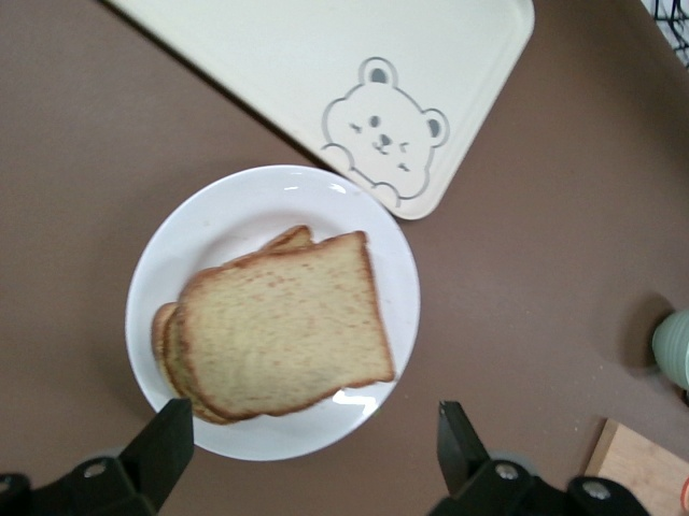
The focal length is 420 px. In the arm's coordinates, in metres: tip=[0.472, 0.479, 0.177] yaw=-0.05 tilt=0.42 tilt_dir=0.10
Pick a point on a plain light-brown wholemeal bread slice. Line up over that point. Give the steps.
Plain light-brown wholemeal bread slice: at (282, 328)
Going straight down, the gripper lands at: (252, 339)
Offset right in the image ≈ 0.021 m
Offset up in the image ≈ 0.005 m
Image right, in the arm's axes = (cos(yaw), sin(yaw)) = (cos(-0.05), sin(-0.05)) = (0.999, -0.050)
Image up, in the arm's axes = (-sin(yaw), cos(yaw)) = (0.050, 0.999)
Move = offset right * image right + offset up * image up = 0.021 * (0.999, -0.050) + 0.005 * (0.050, 0.999) = (0.021, 0.004) m
New position = tip + move = (0.472, 0.479) + (0.021, 0.004) = (0.493, 0.483) m
Distance to move = sqrt(0.021^2 + 0.004^2) = 0.021 m
Lined up before moving (within 0.02 m)? 0.021 >= 0.02, so no
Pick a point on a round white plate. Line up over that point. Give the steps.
Round white plate: at (231, 215)
Going straight down, the gripper lands at: (252, 339)
Offset right in the image ≈ -0.005 m
Offset up in the image ≈ 0.085 m
Image right, in the arm's axes = (cos(yaw), sin(yaw)) = (cos(-0.05), sin(-0.05)) = (0.999, -0.050)
Image up, in the arm's axes = (-sin(yaw), cos(yaw)) = (0.050, 0.999)
Move = offset right * image right + offset up * image up = -0.005 * (0.999, -0.050) + 0.085 * (0.050, 0.999) = (-0.001, 0.085) m
New position = tip + move = (0.472, 0.479) + (-0.001, 0.085) = (0.471, 0.564) m
Distance to move = sqrt((-0.001)^2 + 0.085^2) = 0.085 m
Lined up before moving (within 0.02 m)? 0.085 >= 0.02, so no
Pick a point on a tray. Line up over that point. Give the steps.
Tray: at (324, 55)
Going straight down, the gripper lands at: (252, 339)
Offset right in the image ≈ 0.074 m
Offset up in the image ≈ 0.219 m
Image right, in the arm's axes = (cos(yaw), sin(yaw)) = (cos(-0.05), sin(-0.05)) = (0.999, -0.050)
Image up, in the arm's axes = (-sin(yaw), cos(yaw)) = (0.050, 0.999)
Move = offset right * image right + offset up * image up = 0.074 * (0.999, -0.050) + 0.219 * (0.050, 0.999) = (0.085, 0.215) m
New position = tip + move = (0.472, 0.479) + (0.085, 0.215) = (0.557, 0.694) m
Distance to move = sqrt(0.085^2 + 0.215^2) = 0.231 m
Lined up before moving (within 0.02 m)? 0.231 >= 0.02, so no
